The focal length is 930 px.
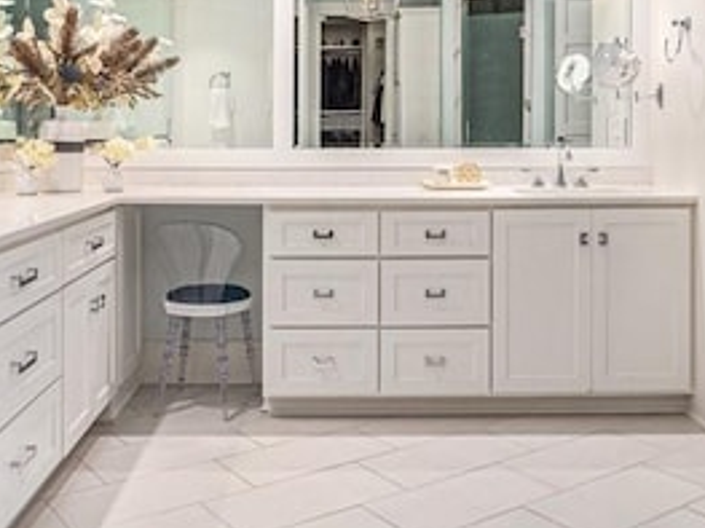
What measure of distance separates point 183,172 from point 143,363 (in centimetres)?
85

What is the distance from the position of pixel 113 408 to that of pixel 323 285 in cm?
93

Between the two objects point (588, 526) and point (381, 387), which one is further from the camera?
point (381, 387)

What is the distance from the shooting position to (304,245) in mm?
3602

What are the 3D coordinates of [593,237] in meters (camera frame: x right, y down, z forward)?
(0.93, -0.11, 3.53)

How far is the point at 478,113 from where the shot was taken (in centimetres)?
405

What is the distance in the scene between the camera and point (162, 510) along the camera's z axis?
112 inches

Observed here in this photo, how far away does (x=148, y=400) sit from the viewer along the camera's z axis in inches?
156

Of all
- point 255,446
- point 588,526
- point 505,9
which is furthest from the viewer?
point 505,9

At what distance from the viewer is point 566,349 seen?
361cm

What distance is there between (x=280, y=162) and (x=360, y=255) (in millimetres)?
741

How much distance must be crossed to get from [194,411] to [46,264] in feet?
4.08

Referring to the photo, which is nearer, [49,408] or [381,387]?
[49,408]

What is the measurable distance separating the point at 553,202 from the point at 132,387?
1904 millimetres

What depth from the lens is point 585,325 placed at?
359cm

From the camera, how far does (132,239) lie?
3.98 metres

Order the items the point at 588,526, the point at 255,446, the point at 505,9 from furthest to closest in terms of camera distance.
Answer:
the point at 505,9 → the point at 255,446 → the point at 588,526

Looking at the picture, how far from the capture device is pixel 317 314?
364cm

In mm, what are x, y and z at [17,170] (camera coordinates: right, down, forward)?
(-1277, -372, 3618)

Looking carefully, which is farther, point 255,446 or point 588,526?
point 255,446

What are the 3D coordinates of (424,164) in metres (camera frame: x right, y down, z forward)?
(0.32, -0.45, 4.08)

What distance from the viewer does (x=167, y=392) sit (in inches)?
161

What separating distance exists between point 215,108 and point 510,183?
1.35m
